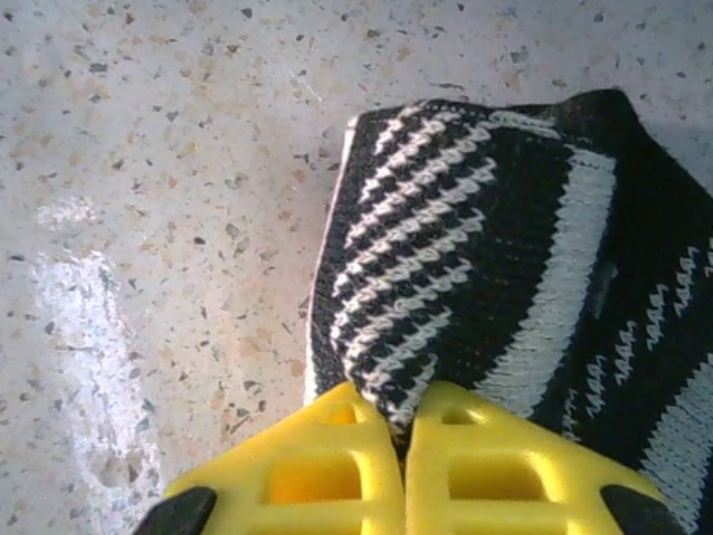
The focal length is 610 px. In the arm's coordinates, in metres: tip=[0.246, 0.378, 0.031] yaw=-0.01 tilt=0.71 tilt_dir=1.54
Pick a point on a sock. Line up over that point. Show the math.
Sock: pixel (524, 255)
Spot straight below the gripper: (404, 406)
Gap right in the picture ≈ 0.017 m
Gap up in the picture ≈ 0.023 m
Picture right, in the arm's axes = (cos(yaw), sin(yaw)) = (cos(-0.01), sin(-0.01)) = (1.000, -0.010)
Picture up, in the arm's axes = (-sin(yaw), cos(yaw)) = (0.010, 1.000)
Move = gap right * picture right + gap up * picture up = 0.017 * (1.000, -0.010) + 0.023 * (0.010, 1.000) = (0.017, 0.023) m
New position = tip + move = (0.246, 0.378) + (0.017, 0.023) = (0.263, 0.401) m
Distance to move = sqrt(0.017^2 + 0.023^2) = 0.029 m
Lined up before moving (within 0.02 m)? 0.029 >= 0.02, so no
